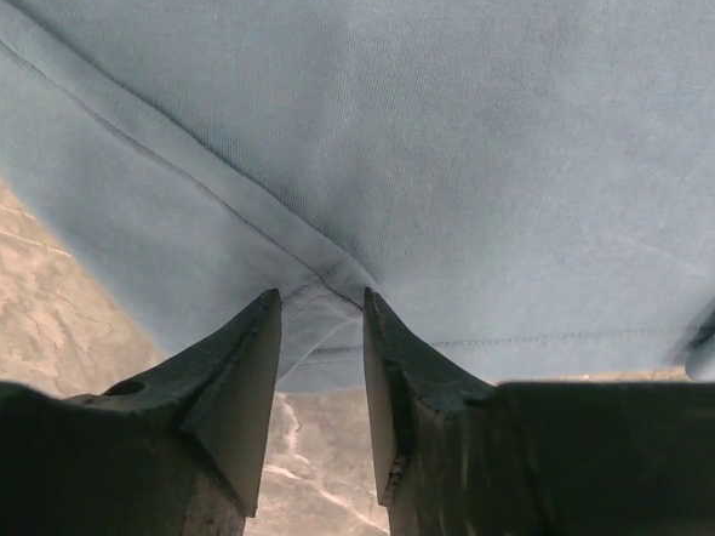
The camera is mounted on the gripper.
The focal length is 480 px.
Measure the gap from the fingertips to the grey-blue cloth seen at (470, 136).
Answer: 6.6 centimeters
